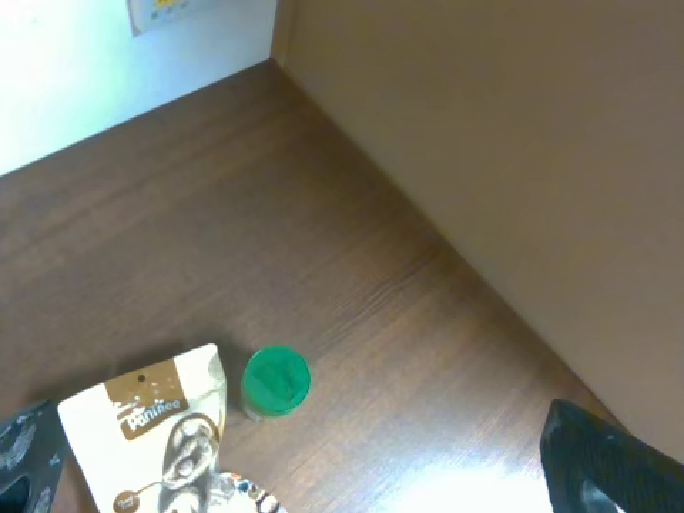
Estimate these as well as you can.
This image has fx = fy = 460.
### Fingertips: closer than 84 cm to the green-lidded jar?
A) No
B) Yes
B

